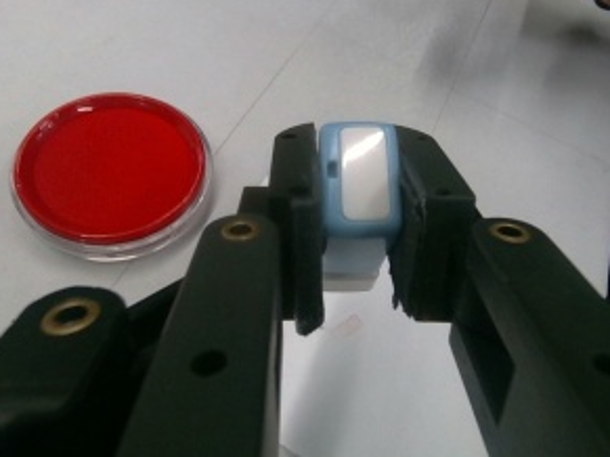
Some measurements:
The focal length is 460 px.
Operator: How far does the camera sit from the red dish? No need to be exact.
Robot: 7in.
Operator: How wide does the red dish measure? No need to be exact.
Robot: 3in.
